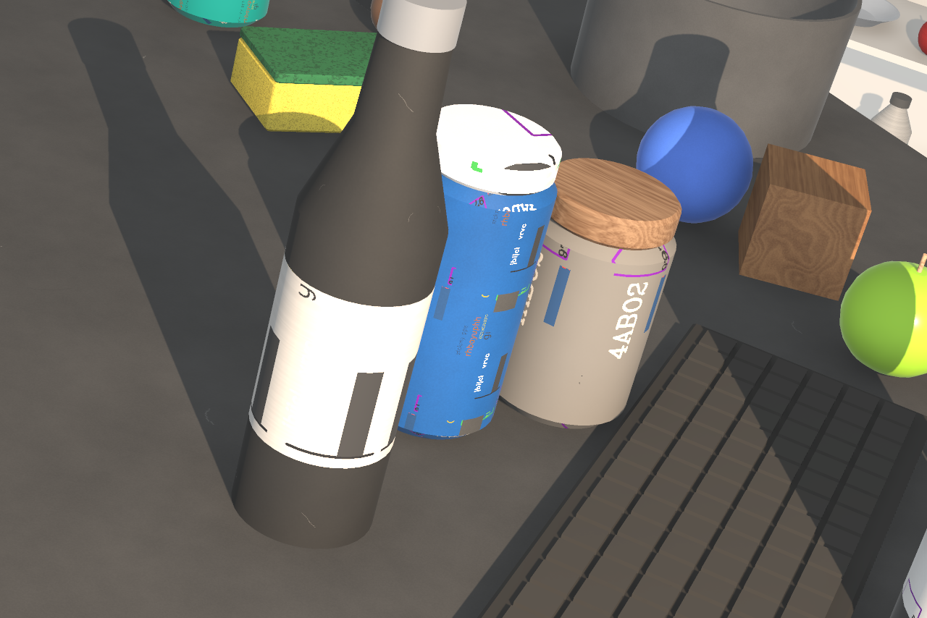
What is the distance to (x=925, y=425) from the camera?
1.03 m

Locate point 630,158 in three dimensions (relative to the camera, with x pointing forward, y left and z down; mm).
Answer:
(1269, -101, -91)

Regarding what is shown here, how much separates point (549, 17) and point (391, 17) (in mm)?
707

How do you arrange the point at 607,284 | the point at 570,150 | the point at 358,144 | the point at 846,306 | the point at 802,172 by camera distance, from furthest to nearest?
the point at 570,150
the point at 802,172
the point at 846,306
the point at 607,284
the point at 358,144

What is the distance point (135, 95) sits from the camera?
1.18 meters

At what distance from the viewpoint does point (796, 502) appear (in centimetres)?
93.3

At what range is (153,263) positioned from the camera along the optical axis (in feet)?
3.34

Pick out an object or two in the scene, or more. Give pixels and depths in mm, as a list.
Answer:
- sponge (301, 76): 1168 mm
- bottle (353, 297): 789 mm

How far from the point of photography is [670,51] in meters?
1.28

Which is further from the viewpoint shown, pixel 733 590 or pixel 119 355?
pixel 119 355

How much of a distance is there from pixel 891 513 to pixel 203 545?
322 mm

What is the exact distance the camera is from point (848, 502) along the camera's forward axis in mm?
943

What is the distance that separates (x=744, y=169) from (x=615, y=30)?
0.567ft

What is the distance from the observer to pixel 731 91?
128.6 centimetres

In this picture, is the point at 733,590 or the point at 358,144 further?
the point at 733,590

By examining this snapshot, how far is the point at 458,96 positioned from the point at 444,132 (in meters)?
0.41

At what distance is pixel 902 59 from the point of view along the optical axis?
2957 millimetres

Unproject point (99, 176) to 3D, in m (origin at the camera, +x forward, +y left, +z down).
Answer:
(1.084, 0.189, -0.069)
